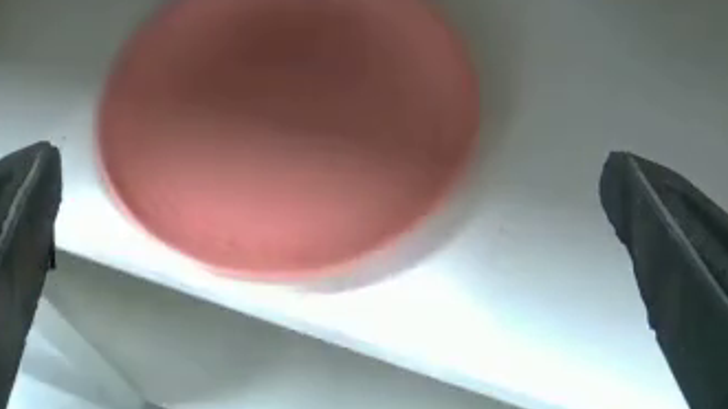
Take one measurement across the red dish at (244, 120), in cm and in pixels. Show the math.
Real size ≈ 17.6 cm
Endpoints: (100, 120), (478, 120)
Apparent size = 478 - 100 = 378 px
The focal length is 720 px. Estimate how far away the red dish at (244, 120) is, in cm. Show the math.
Distance from the camera = focal length * real size / apparent size = 720 * 17.6 / 378 = 33.5 cm
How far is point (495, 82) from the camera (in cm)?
34.6
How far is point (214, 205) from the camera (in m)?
0.31
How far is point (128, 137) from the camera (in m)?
0.33
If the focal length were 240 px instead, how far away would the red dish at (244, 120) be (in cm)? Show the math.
Distance from the camera = focal length * real size / apparent size = 240 * 17.6 / 378 = 11.2 cm
